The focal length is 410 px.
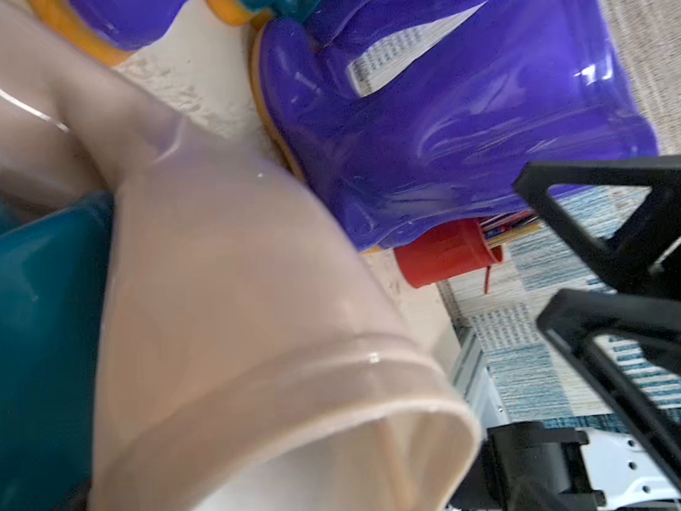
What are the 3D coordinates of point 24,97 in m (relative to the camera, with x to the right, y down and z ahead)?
(-0.147, -0.069, 0.183)

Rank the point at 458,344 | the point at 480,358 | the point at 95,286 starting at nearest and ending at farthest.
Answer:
the point at 95,286
the point at 458,344
the point at 480,358

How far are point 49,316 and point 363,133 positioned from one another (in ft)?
0.97

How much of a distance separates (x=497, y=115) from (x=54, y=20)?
300 mm

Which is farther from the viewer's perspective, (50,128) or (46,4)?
(46,4)

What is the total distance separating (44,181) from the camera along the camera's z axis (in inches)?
7.49

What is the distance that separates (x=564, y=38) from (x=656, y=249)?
152mm

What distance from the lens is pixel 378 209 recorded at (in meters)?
0.36

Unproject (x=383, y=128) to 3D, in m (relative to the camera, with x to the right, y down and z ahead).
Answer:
(0.035, -0.100, 0.353)

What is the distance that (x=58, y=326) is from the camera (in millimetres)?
114

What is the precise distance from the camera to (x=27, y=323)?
0.11 meters

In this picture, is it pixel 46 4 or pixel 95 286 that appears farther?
pixel 46 4

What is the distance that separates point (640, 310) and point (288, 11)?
0.42m

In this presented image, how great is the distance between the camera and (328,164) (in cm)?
38.0

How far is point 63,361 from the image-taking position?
112 millimetres

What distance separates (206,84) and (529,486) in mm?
363

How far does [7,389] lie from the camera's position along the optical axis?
100 mm

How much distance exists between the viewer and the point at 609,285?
236 mm

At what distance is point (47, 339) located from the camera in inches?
4.35

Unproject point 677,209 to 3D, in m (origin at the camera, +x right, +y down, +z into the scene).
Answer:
(0.161, -0.020, 0.209)

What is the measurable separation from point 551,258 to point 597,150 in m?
0.41

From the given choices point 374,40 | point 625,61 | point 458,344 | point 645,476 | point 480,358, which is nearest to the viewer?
point 645,476
